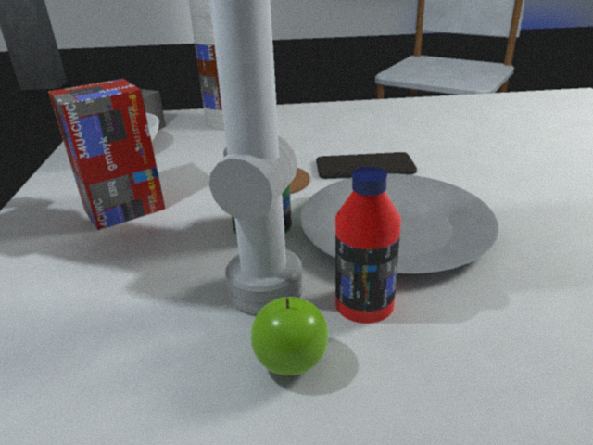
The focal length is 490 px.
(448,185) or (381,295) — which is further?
(448,185)

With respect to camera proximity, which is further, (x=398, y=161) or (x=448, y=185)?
(x=398, y=161)

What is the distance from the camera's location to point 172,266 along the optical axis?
55.9cm

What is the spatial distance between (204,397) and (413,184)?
0.418 metres

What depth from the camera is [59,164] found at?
0.822 metres

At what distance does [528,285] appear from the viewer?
19.76 inches

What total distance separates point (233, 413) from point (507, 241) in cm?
37.5

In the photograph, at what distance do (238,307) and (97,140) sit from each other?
0.893ft

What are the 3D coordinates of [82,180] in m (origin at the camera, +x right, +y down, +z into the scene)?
(-0.259, -0.051, 0.605)

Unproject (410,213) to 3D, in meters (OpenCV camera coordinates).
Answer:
(0.148, -0.011, 0.630)

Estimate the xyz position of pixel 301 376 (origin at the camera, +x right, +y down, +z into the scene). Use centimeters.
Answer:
(0.5, 13.0, 41.3)

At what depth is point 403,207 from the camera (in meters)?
0.645

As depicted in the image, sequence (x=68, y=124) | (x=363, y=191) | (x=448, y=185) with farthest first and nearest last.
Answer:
(x=448, y=185) > (x=68, y=124) > (x=363, y=191)

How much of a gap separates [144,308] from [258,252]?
13.7 cm

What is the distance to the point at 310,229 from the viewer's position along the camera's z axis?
584mm

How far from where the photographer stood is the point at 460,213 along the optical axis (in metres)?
0.615

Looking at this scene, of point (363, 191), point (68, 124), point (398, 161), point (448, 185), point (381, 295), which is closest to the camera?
point (363, 191)

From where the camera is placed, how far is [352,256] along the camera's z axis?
0.430 metres

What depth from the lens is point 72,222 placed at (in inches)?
25.82

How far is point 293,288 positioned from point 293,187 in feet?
0.840

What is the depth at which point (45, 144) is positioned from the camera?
2.636m

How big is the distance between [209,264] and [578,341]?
37.9 centimetres
